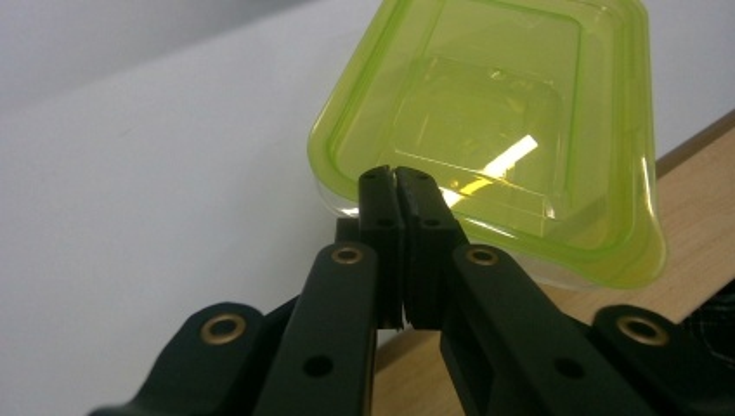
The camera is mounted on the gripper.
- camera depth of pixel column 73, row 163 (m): 0.179
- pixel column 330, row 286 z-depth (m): 0.069
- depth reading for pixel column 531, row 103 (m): 0.207
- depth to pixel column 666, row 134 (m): 0.196
